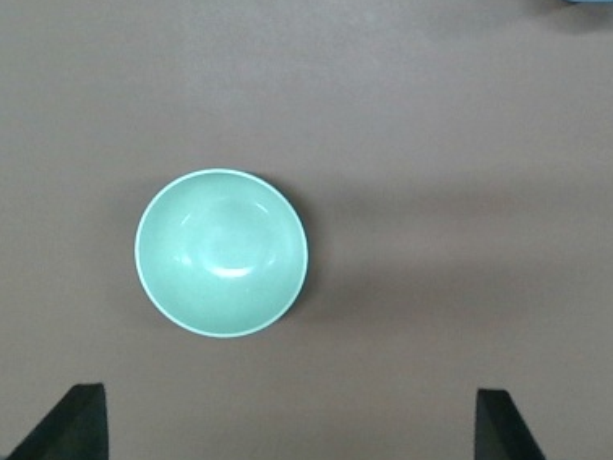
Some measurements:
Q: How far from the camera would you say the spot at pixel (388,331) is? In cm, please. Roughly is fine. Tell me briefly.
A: Roughly 55 cm from the viewpoint.
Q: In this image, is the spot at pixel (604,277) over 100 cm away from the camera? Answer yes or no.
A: no
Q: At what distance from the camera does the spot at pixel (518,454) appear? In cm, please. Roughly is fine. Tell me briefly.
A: About 12 cm from the camera.
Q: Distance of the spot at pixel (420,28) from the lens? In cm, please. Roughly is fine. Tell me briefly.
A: Roughly 50 cm.
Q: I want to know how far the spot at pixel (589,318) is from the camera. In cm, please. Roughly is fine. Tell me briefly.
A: Somewhere near 54 cm.
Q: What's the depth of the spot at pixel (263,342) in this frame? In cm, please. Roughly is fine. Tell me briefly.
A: It's about 57 cm away.
